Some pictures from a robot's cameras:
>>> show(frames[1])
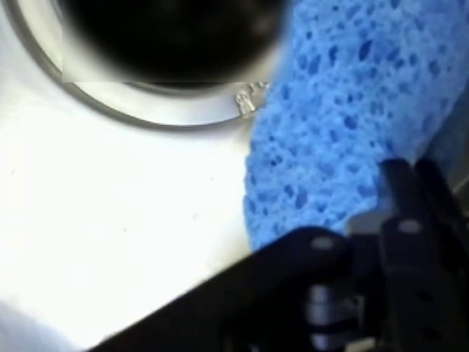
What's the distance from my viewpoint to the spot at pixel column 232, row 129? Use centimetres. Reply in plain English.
23.8 cm, roughly.
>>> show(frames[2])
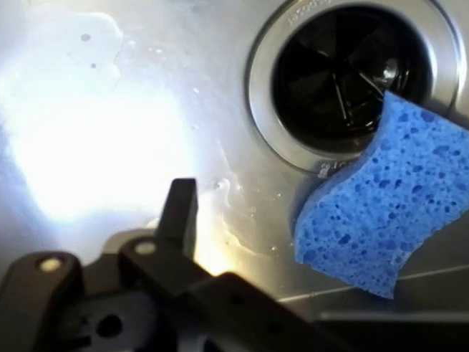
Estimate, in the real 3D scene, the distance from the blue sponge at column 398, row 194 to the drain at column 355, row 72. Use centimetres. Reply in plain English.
Best guess: 8.0 cm.
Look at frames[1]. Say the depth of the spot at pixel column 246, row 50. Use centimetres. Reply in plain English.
Roughly 23.6 cm.
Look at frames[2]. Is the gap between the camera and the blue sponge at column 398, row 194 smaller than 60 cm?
yes
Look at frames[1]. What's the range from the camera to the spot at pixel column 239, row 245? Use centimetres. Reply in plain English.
It's roughly 25.7 cm from the lens.
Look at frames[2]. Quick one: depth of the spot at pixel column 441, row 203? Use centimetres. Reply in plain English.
Maybe 29.8 cm.
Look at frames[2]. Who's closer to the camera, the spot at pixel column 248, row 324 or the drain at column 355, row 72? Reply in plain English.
The spot at pixel column 248, row 324, I think.
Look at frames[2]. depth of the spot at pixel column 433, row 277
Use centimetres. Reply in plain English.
The spot at pixel column 433, row 277 sits about 34.3 cm away.
